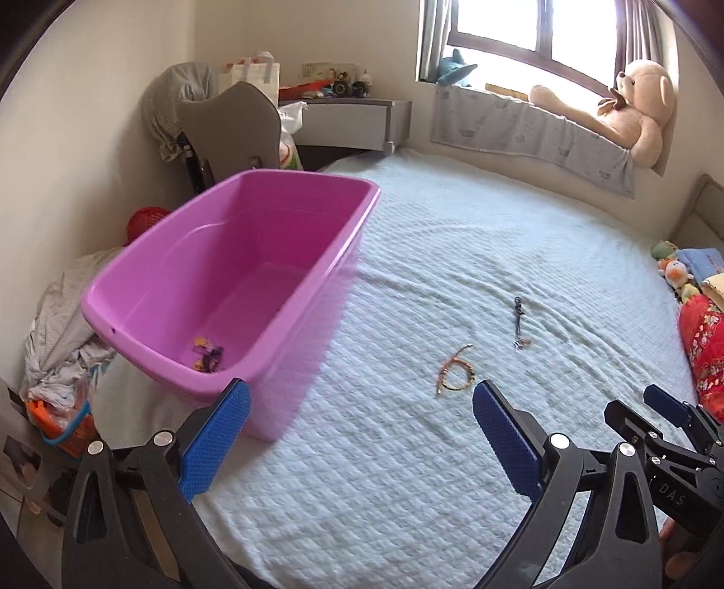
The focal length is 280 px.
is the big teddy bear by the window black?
no, it's light tan
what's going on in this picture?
a gripper with blue pads is held over a bed with a big pink-purple tub and a couple of small bracelet-like items on it, with a window and a large teddy bear in the background.
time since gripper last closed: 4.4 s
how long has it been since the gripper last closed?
4.4 s
How much extra depth does the spot at pixel [494, 141] have over the spot at pixel [368, 237] (cm)?
Around 45.6 cm deeper.
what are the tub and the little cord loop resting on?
they're on a bed with a pale, quilted cover.
Check the photo: how much farther is the grey chair at [235, 132] than the point at [519, 344] (cm)?
Something like 29.2 cm.
